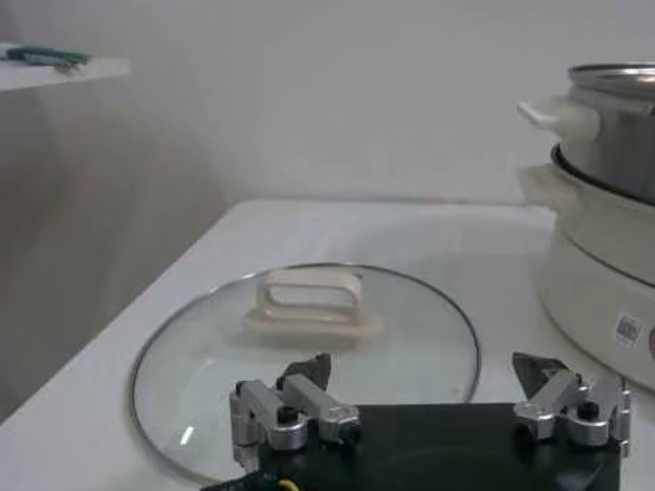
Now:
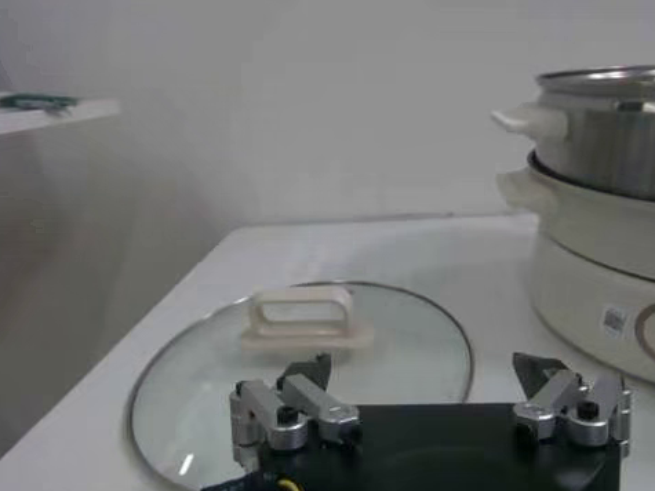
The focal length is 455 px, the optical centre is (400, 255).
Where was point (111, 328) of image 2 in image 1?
[112, 291]
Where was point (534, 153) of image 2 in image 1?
[558, 149]
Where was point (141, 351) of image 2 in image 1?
[144, 322]
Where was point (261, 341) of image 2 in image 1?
[267, 322]
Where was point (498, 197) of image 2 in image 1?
[517, 190]
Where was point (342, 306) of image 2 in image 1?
[352, 294]
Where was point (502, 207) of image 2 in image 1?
[519, 199]
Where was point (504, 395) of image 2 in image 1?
[505, 394]
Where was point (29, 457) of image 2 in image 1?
[30, 424]
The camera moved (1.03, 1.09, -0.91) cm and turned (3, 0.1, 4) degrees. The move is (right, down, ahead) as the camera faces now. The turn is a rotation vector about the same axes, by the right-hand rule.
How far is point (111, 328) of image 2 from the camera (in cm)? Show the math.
Same point in image 1: (112, 291)
Lens distortion: small
Corrected for the turn = (112, 291) rotated by (-3, -0.1, -4) degrees = (113, 335)
Shift in y = 335 − 328 = 7 px, too small to triangulate
Depth by eye ≈ 80.8 cm
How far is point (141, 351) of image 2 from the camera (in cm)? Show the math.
Same point in image 1: (144, 322)
Lens distortion: small
Corrected for the turn = (144, 322) rotated by (-3, -0.1, -4) degrees = (147, 365)
Shift in y = 365 − 351 = 14 px
Pixels from centre = 365 − 255 = 110 px
Depth = (focal length × move down − pixels from centre × move ahead) ÷ shift = (455 × 1.09 − 110 × (-0.91)) ÷ 14 = (495.95 − (-100.1)) ÷ 14 = 596.05 ÷ 14 = 42.6 cm
